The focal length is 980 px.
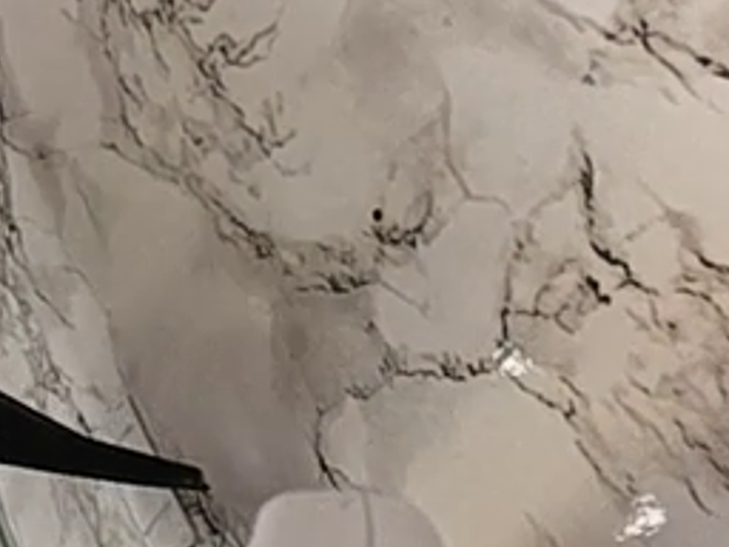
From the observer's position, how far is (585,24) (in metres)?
0.189

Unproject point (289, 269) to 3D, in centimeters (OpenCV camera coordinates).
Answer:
(-1.9, -0.1, 25.1)

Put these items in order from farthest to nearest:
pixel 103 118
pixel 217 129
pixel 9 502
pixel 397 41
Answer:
pixel 9 502, pixel 103 118, pixel 217 129, pixel 397 41

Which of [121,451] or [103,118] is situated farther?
[103,118]

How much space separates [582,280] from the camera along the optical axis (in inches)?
7.44

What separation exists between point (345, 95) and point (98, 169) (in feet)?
0.400

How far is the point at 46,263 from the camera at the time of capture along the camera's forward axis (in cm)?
34.8

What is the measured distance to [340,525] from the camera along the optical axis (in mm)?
67

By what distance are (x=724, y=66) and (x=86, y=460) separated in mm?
151

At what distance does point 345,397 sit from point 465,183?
59 millimetres

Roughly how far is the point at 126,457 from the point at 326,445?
0.166ft

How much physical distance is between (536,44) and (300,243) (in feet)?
0.270

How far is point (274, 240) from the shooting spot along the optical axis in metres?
0.255

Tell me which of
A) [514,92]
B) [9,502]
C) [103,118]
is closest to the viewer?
[514,92]

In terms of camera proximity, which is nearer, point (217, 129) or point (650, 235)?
point (650, 235)

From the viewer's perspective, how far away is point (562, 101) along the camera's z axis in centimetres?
19.3

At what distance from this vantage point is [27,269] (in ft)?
1.179

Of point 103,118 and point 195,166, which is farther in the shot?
point 103,118

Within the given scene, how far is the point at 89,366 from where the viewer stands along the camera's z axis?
31.9cm

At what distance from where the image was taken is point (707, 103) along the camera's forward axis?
6.69 inches

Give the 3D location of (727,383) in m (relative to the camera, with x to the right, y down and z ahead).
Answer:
(0.064, 0.020, 0.166)

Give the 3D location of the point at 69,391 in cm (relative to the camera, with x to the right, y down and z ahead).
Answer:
(-10.1, 4.3, 33.0)
